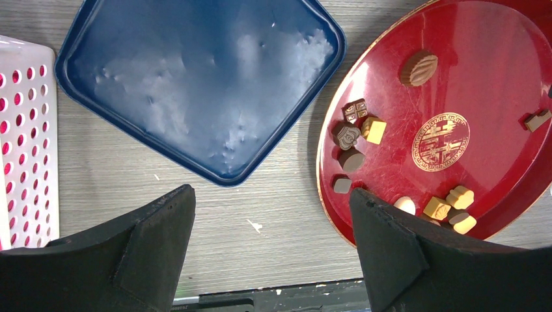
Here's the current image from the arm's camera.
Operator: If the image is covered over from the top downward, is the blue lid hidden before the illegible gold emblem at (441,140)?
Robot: yes
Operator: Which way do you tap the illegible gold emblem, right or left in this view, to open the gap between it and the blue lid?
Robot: right
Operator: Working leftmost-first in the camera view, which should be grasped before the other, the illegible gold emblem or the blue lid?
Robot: the blue lid
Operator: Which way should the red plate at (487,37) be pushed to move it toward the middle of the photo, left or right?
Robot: left
